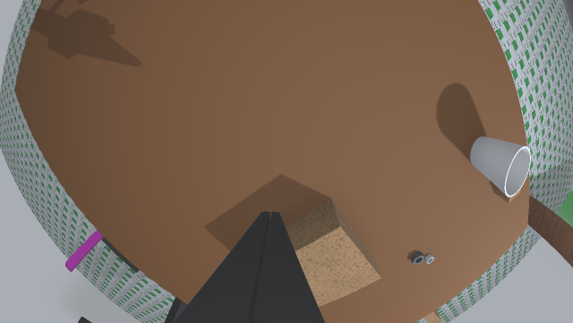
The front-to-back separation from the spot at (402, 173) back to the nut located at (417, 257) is 4.9 centimeters.
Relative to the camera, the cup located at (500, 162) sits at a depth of 19.8 centimeters.
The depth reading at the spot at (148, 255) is 37.2 centimeters.
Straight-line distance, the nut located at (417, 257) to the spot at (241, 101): 42.8 centimeters.
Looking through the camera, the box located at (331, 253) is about 25.7 centimeters away.
